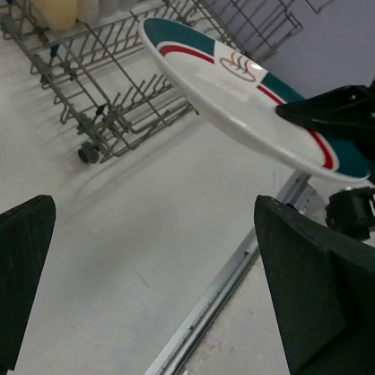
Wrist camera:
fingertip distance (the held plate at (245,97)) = 0.198 m
